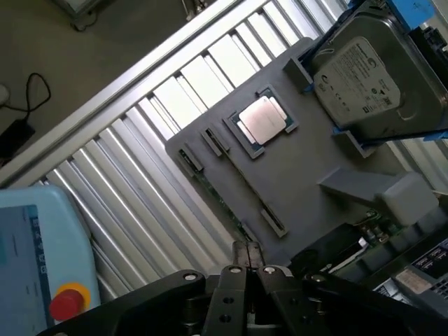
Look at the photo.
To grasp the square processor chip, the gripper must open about 5.0 centimetres.
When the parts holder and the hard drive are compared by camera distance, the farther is the parts holder.
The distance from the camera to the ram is 31.5 centimetres.
